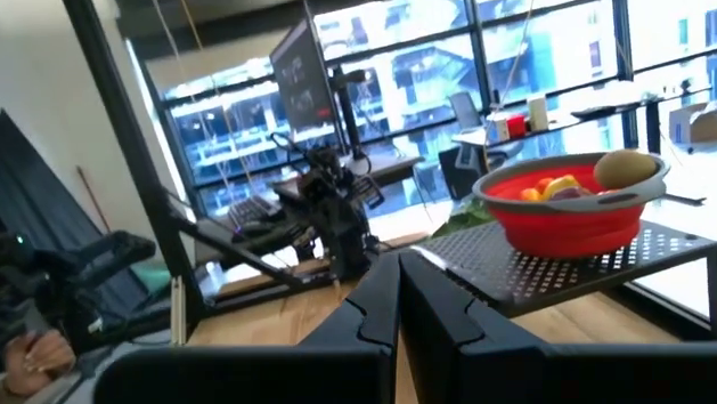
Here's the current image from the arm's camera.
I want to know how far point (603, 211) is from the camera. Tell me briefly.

33 centimetres.

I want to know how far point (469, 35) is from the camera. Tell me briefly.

359 centimetres.

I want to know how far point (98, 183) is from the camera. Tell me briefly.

334 centimetres.

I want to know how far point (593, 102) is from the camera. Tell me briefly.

268 centimetres.

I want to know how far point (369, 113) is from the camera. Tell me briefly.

371 centimetres.

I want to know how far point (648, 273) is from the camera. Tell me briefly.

35 centimetres.

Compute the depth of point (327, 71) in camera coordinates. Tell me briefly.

Close to 121 centimetres.

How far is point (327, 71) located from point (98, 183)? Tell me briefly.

approx 309 centimetres

